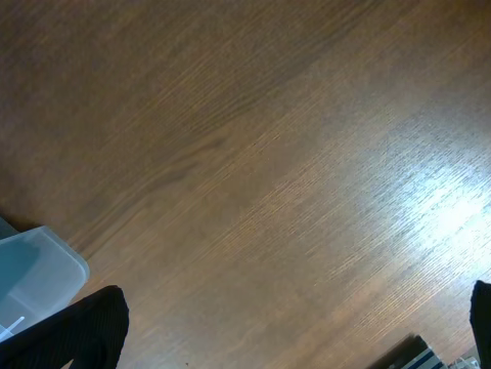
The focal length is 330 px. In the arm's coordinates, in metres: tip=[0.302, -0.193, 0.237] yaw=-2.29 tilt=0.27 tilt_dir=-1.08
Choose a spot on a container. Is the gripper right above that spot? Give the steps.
Container: pixel (24, 272)
Going straight down, the gripper lands at: (263, 174)
Offset right in the picture ≈ -0.230 m
Offset up in the picture ≈ -0.088 m
Picture right, in the arm's axes = (cos(yaw), sin(yaw)) = (cos(-2.29), sin(-2.29)) = (-0.659, -0.752)
Picture up, in the arm's axes = (-sin(yaw), cos(yaw)) = (0.752, -0.659)
Move = offset right · picture right + offset up · picture up = -0.230 · (-0.659, -0.752) + (-0.088) · (0.752, -0.659) = (0.085, 0.231) m
Target = tip + move = (0.302, -0.193) + (0.085, 0.231) = (0.387, 0.038) m
Length of the move = √(0.085² + 0.231²) = 0.246 m
Lined up (within 0.02 m)? 0.246 ≥ 0.02, so no
